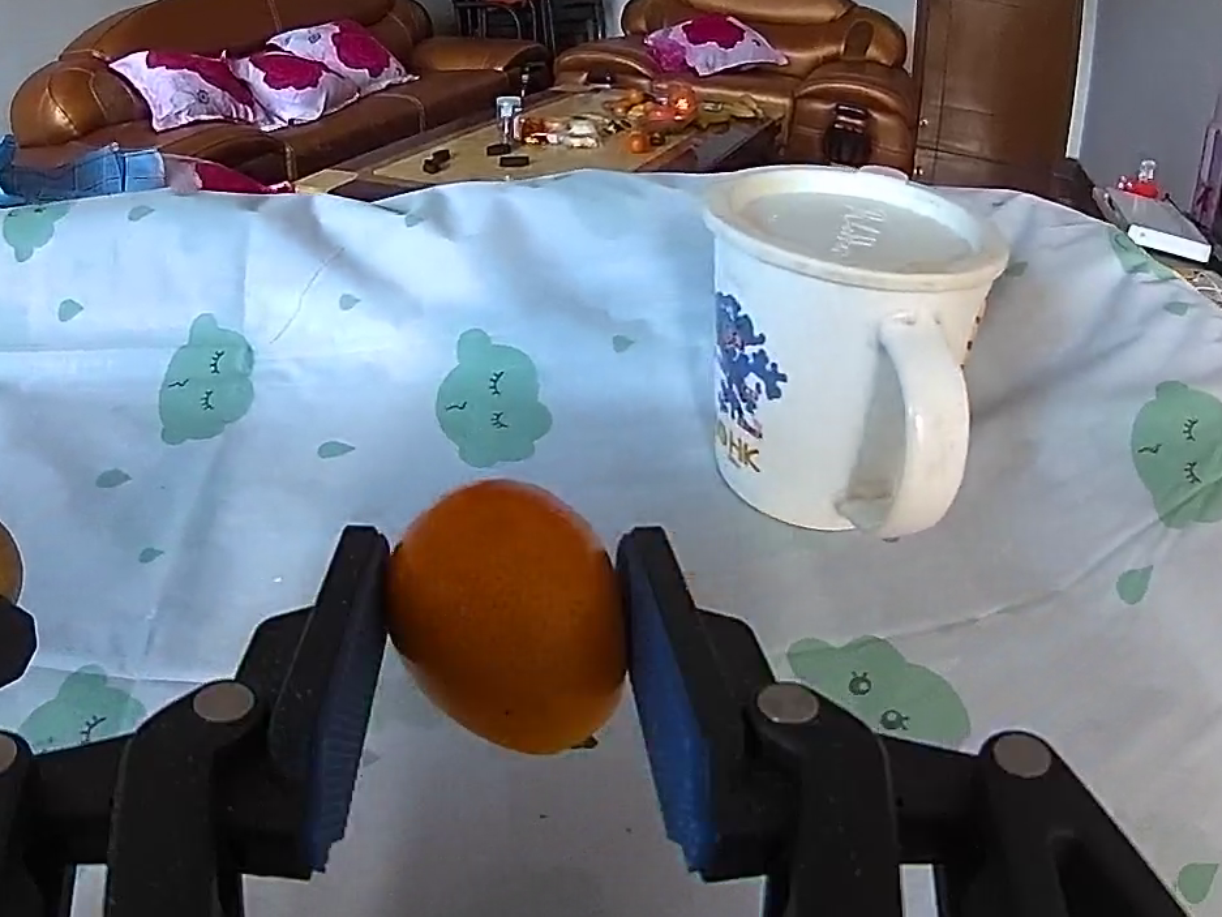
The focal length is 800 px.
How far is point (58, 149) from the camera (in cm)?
210.1
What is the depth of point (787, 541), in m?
0.24
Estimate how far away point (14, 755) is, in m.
0.06
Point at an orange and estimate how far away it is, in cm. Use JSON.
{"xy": [505, 618], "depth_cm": 10.0}
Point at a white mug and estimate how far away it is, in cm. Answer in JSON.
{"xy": [853, 283], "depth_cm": 19.3}
